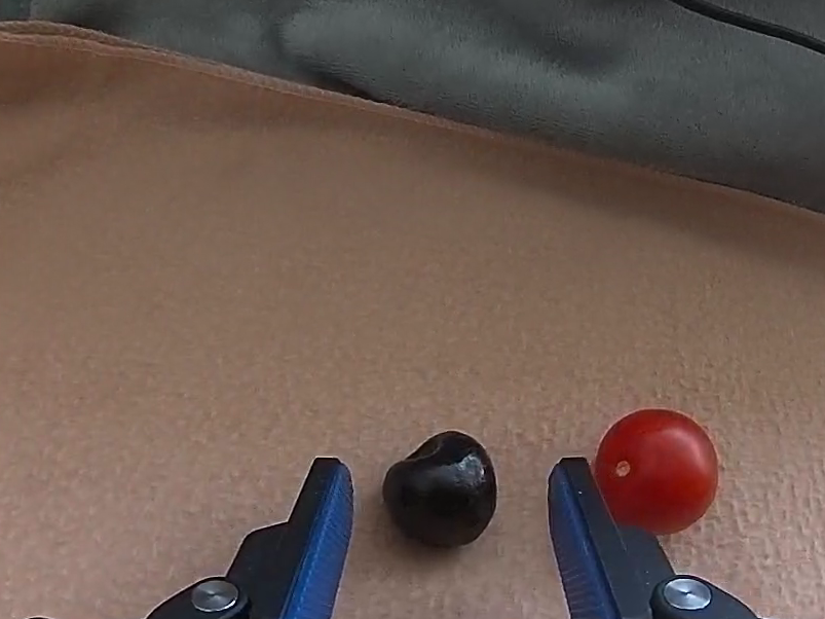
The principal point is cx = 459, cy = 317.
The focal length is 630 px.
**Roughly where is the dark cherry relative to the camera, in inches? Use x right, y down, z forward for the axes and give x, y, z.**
(-0.1, 1.5, 5.0)

